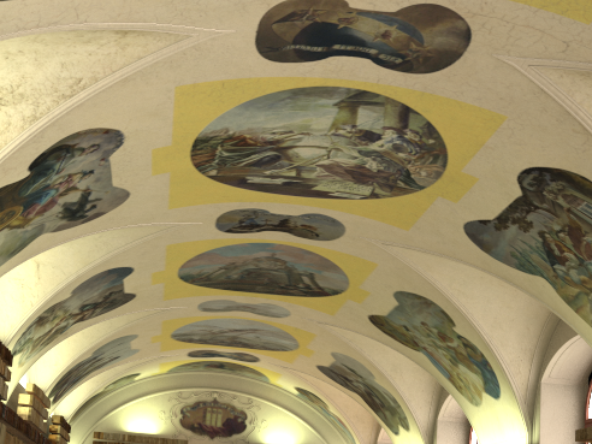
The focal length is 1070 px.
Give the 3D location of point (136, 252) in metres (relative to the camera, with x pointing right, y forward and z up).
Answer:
(-3.13, 20.85, -0.58)

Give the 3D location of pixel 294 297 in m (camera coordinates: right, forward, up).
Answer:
(-0.05, 25.89, -1.83)

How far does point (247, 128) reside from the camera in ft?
50.7

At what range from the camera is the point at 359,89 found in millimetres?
14182

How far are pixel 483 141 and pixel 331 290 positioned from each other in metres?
9.98

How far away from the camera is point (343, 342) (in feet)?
93.9

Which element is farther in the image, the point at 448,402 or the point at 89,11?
the point at 448,402

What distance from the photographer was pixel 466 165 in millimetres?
15813

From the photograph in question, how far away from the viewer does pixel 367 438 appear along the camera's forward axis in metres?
37.0

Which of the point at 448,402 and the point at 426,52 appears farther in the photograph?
the point at 448,402

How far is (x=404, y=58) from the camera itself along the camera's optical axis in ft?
43.3

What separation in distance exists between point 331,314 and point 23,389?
8.36 meters

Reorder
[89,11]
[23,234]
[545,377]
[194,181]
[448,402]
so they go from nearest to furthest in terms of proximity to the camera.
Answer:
[89,11] → [23,234] → [194,181] → [545,377] → [448,402]

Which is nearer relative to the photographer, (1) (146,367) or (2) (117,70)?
(2) (117,70)

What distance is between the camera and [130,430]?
37.9m

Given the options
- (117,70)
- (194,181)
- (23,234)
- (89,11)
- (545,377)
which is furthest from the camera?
(545,377)

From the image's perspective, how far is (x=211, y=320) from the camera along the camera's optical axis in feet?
96.7

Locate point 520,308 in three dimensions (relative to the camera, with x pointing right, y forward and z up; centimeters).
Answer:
(432, 2126, -170)

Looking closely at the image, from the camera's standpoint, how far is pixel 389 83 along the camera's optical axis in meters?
13.9

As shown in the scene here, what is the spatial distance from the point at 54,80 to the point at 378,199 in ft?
23.0

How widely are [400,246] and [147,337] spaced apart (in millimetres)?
12495

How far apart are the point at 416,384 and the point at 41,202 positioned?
16.0 metres

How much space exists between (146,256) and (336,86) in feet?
27.9
